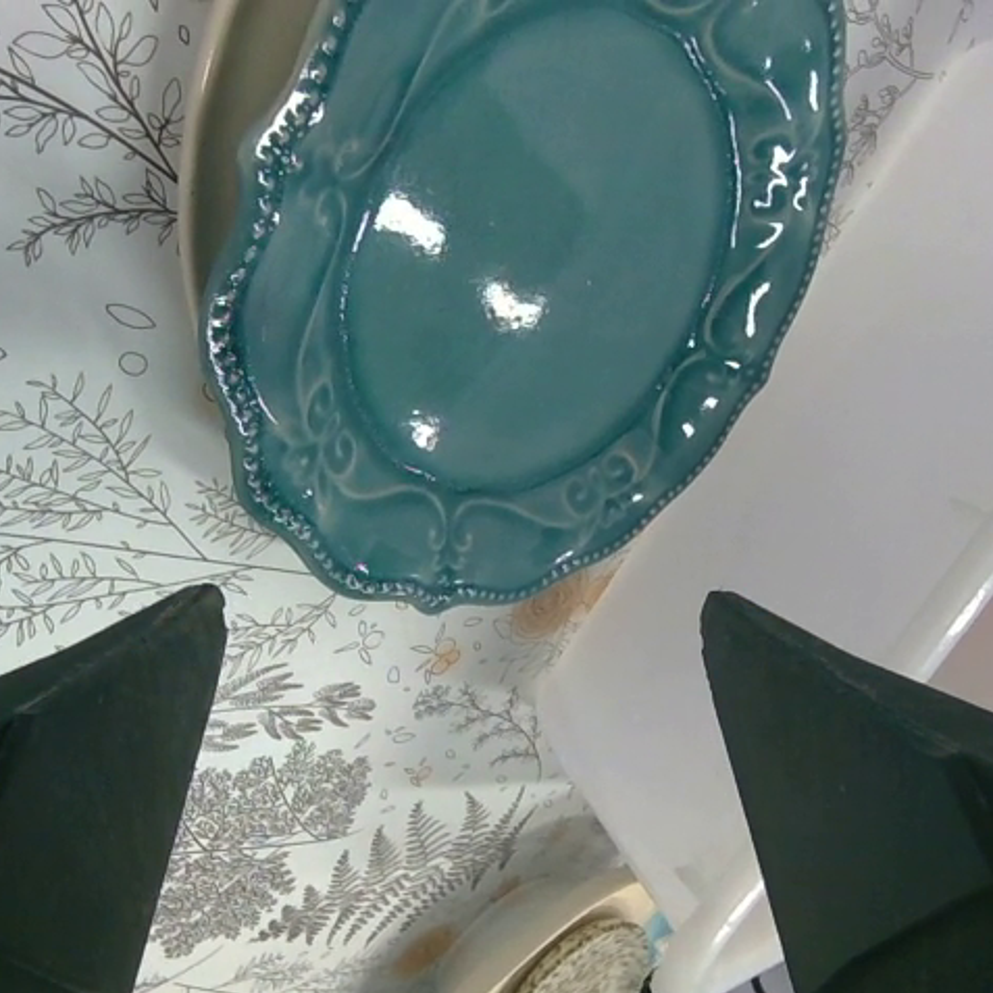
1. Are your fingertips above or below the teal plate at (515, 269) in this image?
Below.
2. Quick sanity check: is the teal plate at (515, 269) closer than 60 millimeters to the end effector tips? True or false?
False.
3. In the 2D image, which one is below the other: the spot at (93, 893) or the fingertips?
The spot at (93, 893).
